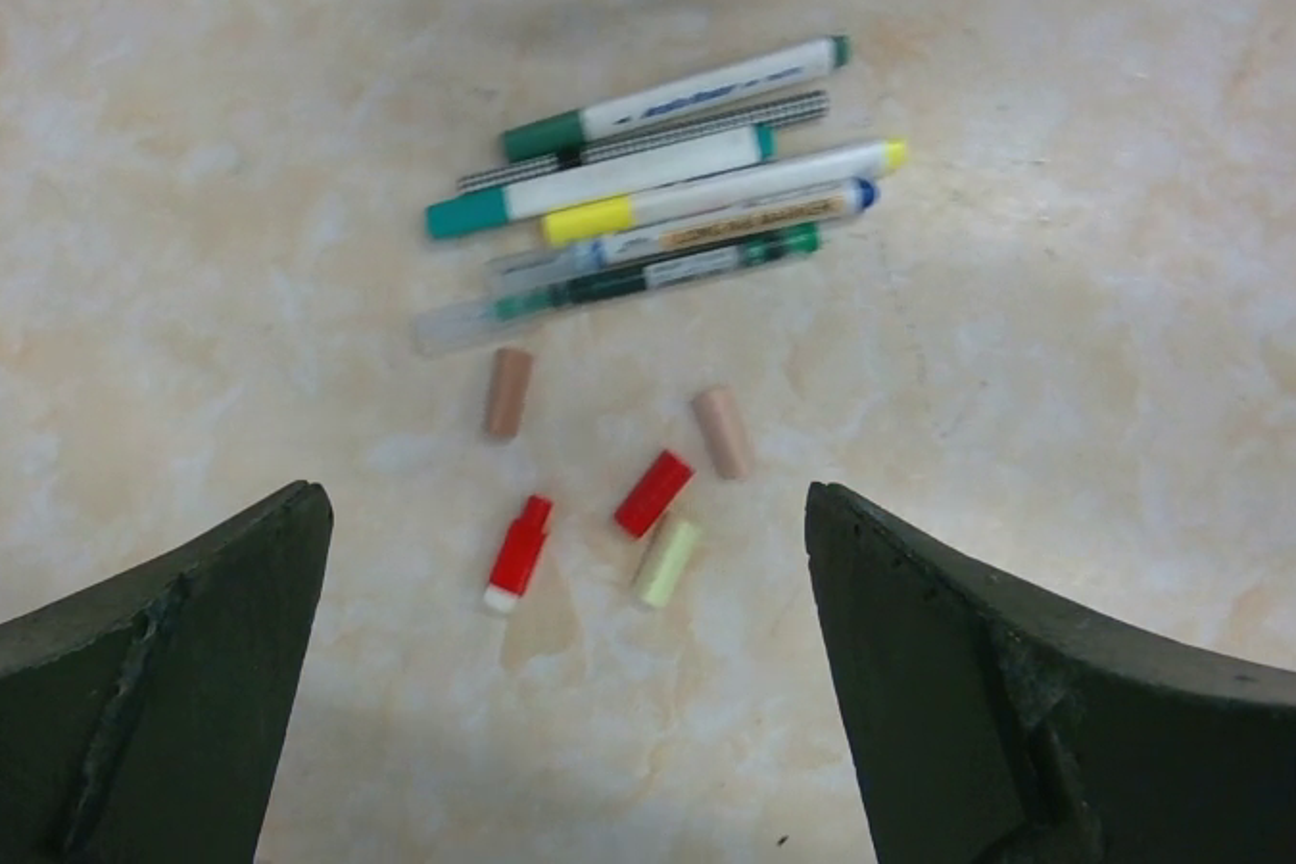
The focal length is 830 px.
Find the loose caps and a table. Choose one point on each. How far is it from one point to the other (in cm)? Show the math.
Loose caps: at (653, 492), depth ≈ 27.7 cm
Table: at (27, 231), depth ≈ 32.6 cm
Offset across the image ≈ 26.2 cm
Depth offset = 32.6 − 27.7 = 4.9 cm
Total distance = √(offset across the image² + depth offset²) = √(26.2² + 4.9²) = 26.7 cm
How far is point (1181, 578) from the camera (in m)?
0.260
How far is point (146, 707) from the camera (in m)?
0.086
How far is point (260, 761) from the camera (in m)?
0.118
